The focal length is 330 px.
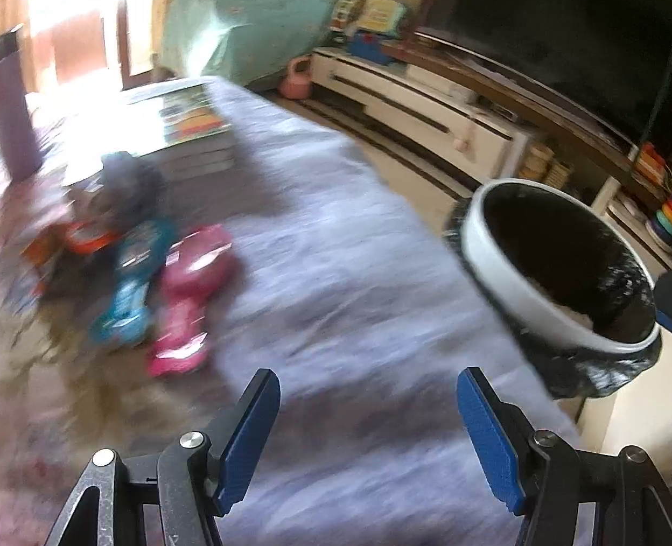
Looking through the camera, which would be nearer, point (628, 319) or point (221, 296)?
point (221, 296)

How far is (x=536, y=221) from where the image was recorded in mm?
306

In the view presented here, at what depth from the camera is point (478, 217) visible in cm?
22.6

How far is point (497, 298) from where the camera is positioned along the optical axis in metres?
0.197

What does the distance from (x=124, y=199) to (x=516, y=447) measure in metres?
0.266

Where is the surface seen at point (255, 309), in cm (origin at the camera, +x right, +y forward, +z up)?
(-4.5, 18.1, -2.0)

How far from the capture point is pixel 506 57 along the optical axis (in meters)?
0.991

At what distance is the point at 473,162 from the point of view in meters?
1.125

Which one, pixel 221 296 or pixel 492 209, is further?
pixel 492 209

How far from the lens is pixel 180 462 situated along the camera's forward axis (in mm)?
62

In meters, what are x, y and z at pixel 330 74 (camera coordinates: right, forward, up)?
(-0.047, 1.479, 0.999)

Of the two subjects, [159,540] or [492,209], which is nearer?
[159,540]

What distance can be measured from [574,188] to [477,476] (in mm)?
1353

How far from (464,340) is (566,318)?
7.0 cm

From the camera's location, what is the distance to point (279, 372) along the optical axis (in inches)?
6.23

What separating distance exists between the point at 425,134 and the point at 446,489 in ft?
4.346

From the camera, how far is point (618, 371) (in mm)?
162

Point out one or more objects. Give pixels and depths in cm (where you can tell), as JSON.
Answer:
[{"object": "purple flask", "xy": [10, 102]}, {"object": "grey cloth", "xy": [341, 263], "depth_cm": 20.6}]
